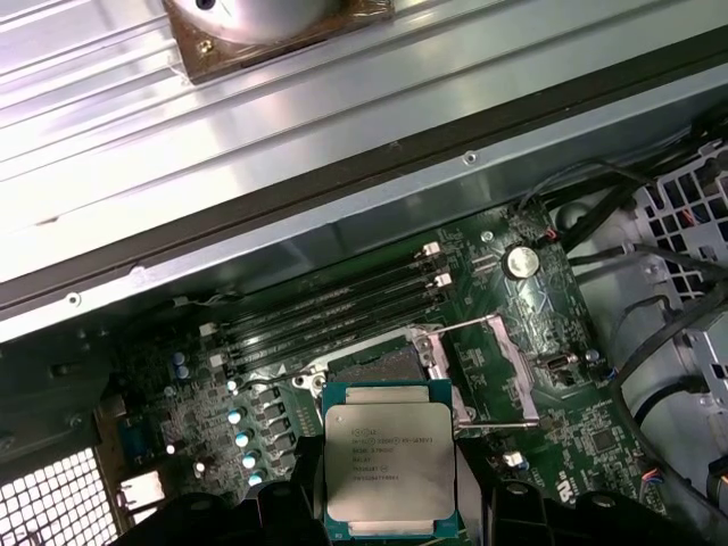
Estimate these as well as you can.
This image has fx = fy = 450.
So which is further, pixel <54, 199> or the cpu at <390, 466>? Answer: pixel <54, 199>
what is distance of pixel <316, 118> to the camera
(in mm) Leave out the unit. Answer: 322
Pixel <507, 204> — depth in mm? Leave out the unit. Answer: 295
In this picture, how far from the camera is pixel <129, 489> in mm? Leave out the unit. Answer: 257
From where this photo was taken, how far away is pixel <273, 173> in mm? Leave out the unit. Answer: 320
